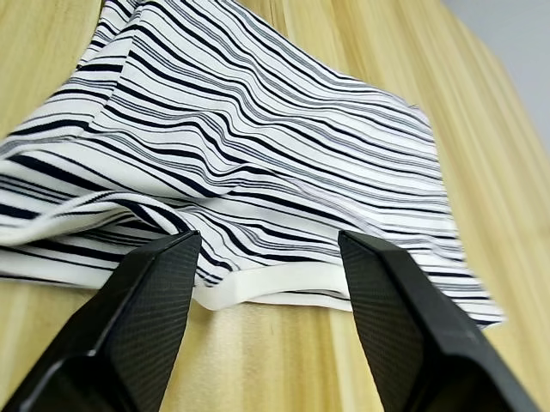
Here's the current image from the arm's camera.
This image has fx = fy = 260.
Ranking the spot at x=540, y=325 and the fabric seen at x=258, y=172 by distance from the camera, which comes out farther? the spot at x=540, y=325
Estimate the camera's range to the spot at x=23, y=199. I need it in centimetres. 10.2 centimetres
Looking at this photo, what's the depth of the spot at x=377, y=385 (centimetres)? 7.4 centimetres
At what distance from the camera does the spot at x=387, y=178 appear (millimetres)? 242 millimetres
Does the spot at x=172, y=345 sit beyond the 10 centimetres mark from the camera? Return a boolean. false
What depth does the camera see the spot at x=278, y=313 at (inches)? 6.0 inches
